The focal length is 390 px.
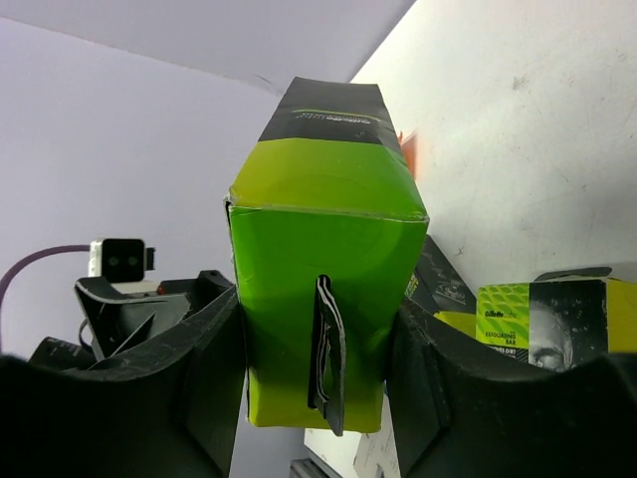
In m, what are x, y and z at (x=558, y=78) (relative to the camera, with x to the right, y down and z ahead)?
(0.204, -0.134, 0.327)

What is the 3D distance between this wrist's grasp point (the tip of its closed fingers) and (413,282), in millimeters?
251

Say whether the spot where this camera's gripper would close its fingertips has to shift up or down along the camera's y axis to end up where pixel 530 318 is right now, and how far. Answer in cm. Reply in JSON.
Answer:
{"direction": "down", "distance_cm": 3.3}

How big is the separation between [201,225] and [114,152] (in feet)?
0.67

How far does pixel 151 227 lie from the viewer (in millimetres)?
714

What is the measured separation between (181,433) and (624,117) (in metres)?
0.33

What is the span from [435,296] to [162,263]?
52.6 centimetres

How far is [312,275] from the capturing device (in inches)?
4.12

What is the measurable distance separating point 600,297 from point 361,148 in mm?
176

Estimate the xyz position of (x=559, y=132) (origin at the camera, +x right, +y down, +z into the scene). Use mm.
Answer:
(199, -85, 316)

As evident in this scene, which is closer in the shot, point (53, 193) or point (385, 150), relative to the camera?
point (385, 150)

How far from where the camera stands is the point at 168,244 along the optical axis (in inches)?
28.34

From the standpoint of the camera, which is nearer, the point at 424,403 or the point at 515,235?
the point at 424,403

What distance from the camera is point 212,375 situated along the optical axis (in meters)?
0.10

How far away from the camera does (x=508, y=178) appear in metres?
0.36

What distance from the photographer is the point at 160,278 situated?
2.303 ft

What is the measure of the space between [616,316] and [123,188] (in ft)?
2.39

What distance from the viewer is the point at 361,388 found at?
12.6 centimetres

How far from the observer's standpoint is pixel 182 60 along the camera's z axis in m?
0.78

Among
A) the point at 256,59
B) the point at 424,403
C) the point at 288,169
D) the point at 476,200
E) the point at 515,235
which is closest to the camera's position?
the point at 424,403

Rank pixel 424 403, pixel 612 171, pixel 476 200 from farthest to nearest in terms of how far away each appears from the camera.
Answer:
1. pixel 476 200
2. pixel 612 171
3. pixel 424 403

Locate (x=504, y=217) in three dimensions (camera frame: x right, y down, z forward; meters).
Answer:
(0.172, -0.018, 0.357)

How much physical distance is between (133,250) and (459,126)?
36.9 centimetres

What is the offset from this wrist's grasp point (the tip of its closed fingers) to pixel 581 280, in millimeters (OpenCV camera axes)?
(155, 6, 73)

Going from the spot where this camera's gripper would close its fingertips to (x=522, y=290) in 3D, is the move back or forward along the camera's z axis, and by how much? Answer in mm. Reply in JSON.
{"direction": "forward", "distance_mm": 110}

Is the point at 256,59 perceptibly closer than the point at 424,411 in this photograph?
No

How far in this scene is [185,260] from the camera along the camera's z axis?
72.5 cm
